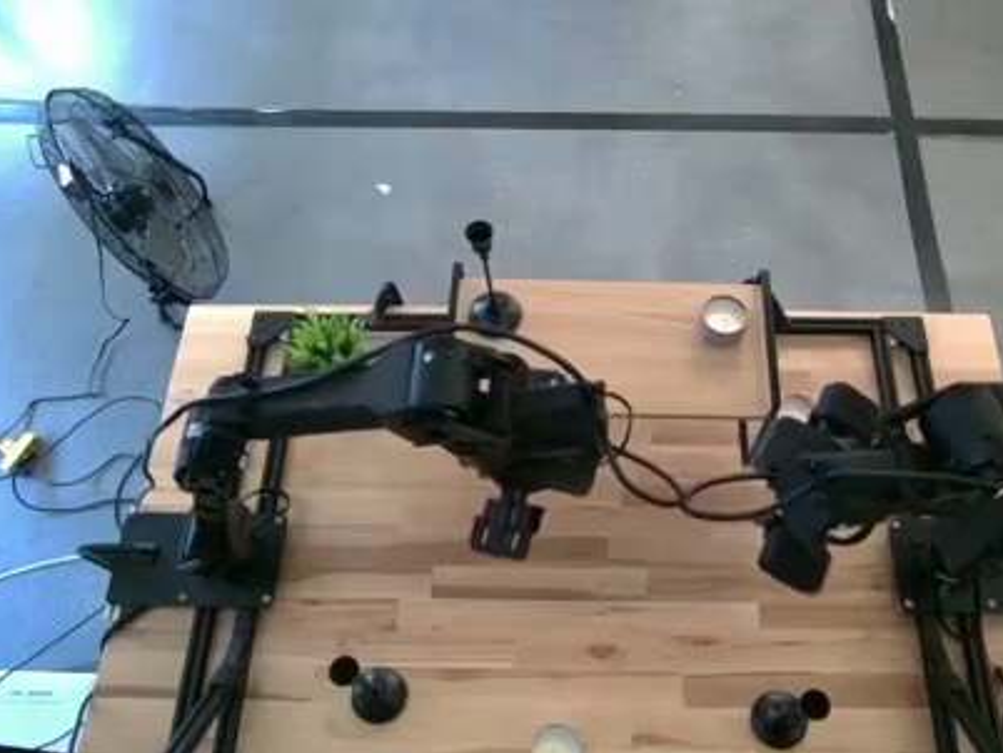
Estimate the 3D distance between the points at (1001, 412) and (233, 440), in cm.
57.4
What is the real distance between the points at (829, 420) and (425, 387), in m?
0.369
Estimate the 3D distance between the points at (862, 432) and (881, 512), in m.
0.152
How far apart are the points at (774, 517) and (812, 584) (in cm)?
6.6
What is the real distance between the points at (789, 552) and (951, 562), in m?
0.344
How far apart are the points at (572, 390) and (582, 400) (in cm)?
1.2
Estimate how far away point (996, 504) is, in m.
0.846
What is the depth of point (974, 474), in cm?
54.7
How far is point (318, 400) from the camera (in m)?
0.604
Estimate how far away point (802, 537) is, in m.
0.679
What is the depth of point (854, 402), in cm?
71.4
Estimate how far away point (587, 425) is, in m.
0.611
